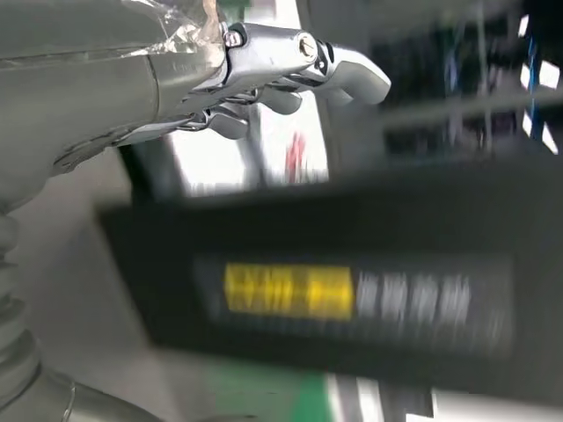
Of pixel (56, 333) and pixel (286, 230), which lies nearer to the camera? pixel (286, 230)
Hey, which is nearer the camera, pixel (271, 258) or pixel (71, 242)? pixel (271, 258)
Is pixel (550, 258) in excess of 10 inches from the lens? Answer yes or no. no
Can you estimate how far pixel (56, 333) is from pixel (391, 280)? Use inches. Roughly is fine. 9
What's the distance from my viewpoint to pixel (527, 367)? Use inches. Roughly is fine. 7
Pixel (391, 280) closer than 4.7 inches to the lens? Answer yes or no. no
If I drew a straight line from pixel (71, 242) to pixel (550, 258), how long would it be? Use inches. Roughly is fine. 12
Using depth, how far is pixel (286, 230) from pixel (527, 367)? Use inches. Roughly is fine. 5
